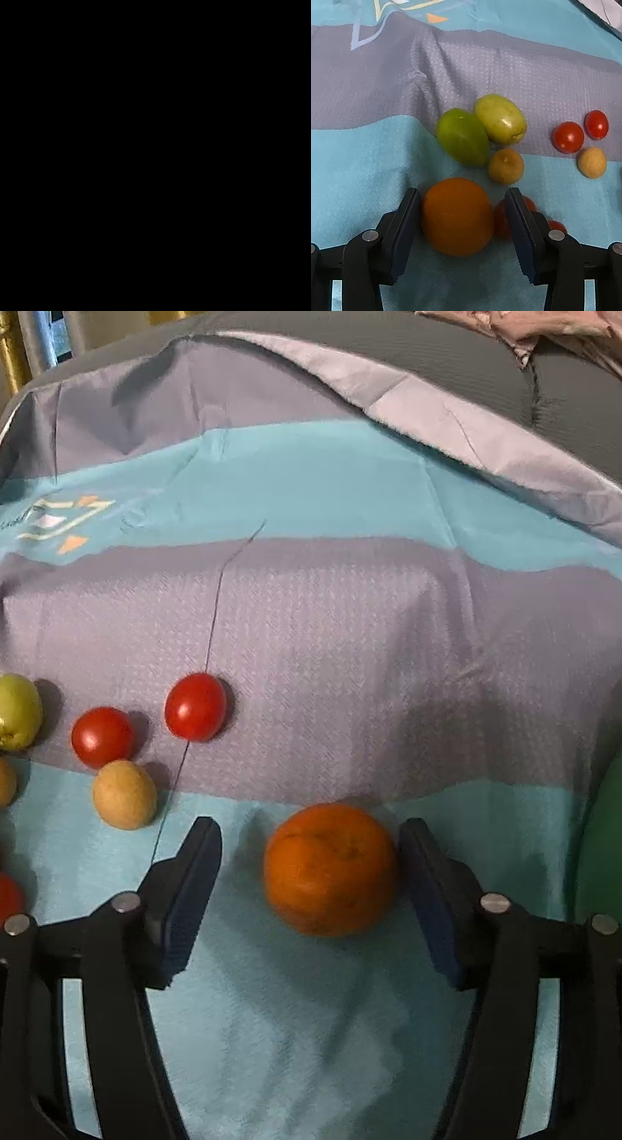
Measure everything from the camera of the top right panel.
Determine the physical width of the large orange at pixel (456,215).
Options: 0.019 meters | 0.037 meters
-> 0.037 meters
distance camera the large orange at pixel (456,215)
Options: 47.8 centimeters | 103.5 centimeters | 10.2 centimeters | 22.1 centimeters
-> 10.2 centimeters
